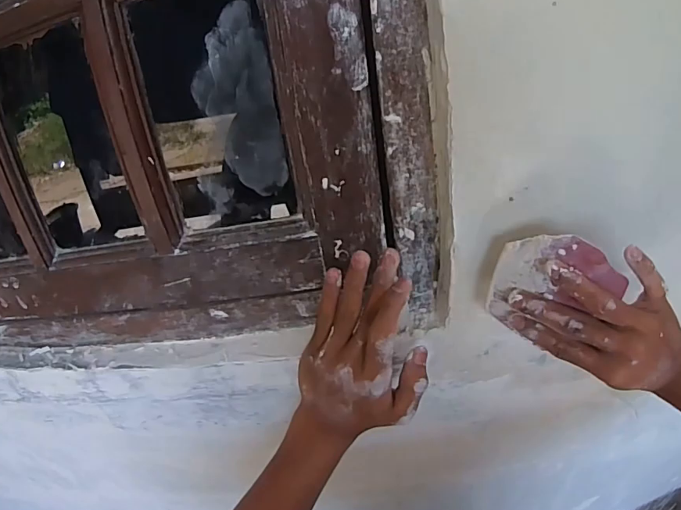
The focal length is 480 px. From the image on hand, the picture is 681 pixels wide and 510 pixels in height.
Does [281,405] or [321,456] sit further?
[281,405]

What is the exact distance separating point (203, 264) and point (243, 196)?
0.226 ft

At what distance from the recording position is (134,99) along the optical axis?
313 mm

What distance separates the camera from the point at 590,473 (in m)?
0.652

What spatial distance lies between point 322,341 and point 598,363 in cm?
21.4

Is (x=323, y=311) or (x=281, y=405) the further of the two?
(x=281, y=405)

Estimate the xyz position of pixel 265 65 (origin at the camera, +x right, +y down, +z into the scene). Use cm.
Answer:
(-5.4, -12.9, 31.1)

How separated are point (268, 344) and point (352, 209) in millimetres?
149

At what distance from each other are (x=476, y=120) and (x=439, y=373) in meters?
0.251

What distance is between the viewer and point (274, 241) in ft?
1.259

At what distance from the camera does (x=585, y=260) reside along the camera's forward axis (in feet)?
0.991

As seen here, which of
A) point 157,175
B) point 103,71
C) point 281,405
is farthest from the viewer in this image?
point 281,405

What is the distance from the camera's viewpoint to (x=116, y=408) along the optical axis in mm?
456

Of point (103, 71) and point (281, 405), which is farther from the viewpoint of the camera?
point (281, 405)

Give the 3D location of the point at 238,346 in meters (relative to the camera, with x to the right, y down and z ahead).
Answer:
(-0.093, 0.083, 0.426)

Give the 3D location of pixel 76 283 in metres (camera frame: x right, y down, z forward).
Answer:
(-0.247, 0.030, 0.401)

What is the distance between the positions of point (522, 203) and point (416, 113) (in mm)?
102

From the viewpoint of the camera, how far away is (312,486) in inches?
14.77

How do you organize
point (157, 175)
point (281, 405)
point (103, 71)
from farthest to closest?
point (281, 405)
point (157, 175)
point (103, 71)

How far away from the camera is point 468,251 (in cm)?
35.6

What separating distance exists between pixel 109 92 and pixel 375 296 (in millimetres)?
245

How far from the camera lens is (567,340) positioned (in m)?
0.322

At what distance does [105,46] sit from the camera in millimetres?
280
